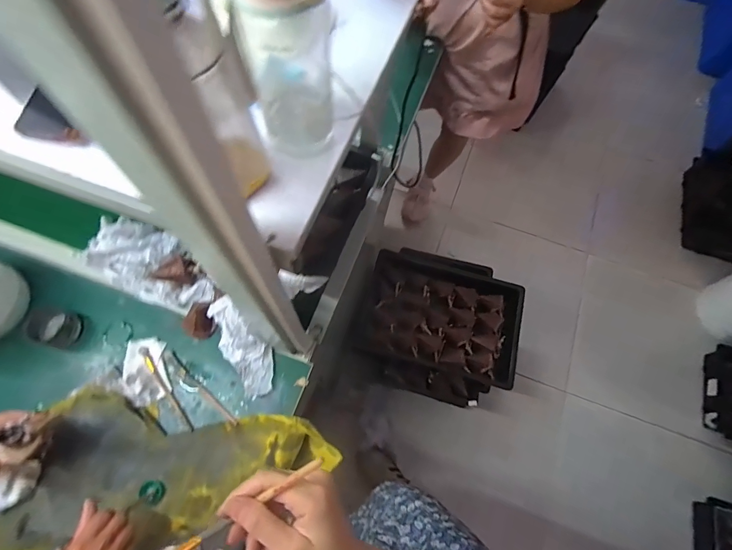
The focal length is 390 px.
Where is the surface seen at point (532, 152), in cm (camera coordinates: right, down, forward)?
(72.9, -53.6, 170.4)

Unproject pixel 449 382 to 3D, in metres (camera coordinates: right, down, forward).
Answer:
(0.233, 0.302, 1.089)

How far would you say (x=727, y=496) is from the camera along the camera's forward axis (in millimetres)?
1145

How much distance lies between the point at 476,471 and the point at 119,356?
123.8 cm

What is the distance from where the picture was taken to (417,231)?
5.154ft

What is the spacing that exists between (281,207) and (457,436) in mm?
1330

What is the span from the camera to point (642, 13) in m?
1.778

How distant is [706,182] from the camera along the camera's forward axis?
1.426 metres

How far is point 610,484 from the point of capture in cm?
120.6

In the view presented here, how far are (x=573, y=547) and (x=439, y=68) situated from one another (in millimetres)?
1443

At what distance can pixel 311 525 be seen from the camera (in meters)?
0.273

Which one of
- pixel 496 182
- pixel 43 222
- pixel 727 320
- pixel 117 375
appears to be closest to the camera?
pixel 117 375

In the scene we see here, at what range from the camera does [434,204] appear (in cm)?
158.3

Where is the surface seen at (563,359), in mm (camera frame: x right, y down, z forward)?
(712, 303, 1397)

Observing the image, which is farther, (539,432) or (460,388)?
(539,432)

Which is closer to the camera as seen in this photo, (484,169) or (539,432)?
(539,432)

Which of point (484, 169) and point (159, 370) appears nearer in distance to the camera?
point (159, 370)

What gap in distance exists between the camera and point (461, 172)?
1.656 m

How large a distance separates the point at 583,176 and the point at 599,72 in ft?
1.702

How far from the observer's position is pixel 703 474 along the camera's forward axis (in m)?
1.177

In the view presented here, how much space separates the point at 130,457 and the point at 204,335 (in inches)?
8.23

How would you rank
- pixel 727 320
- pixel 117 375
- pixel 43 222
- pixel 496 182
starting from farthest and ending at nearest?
pixel 496 182 > pixel 727 320 > pixel 43 222 > pixel 117 375

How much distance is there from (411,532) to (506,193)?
141.1 cm
